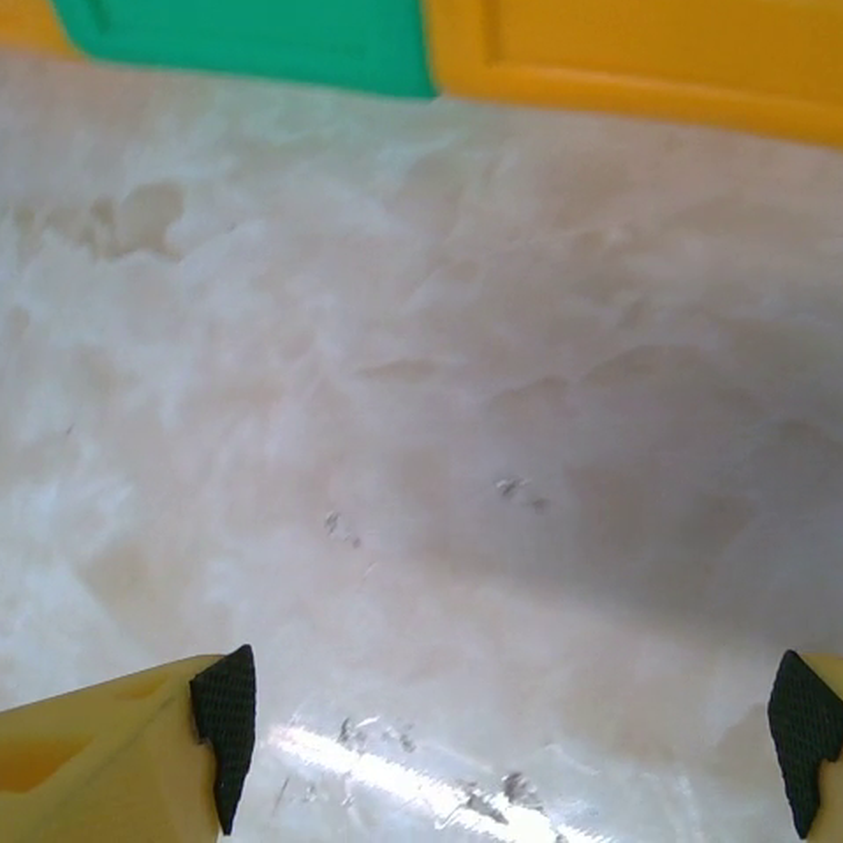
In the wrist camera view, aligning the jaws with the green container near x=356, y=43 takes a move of 36 millimetres to the left and 84 millimetres up.
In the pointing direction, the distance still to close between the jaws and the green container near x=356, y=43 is 121 millimetres.
